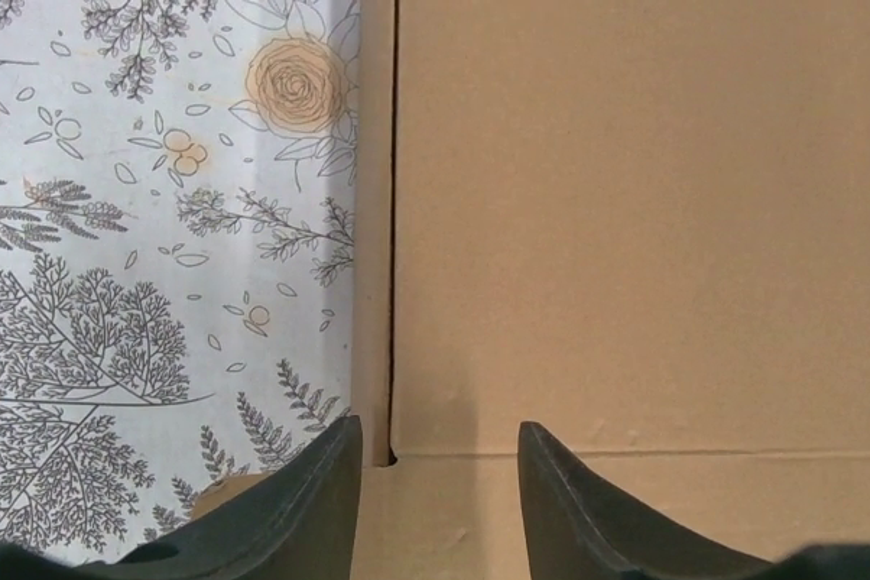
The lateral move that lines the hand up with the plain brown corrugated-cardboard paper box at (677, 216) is 7.8 cm to the right.
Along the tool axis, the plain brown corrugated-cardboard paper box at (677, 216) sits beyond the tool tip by 9.0 cm.
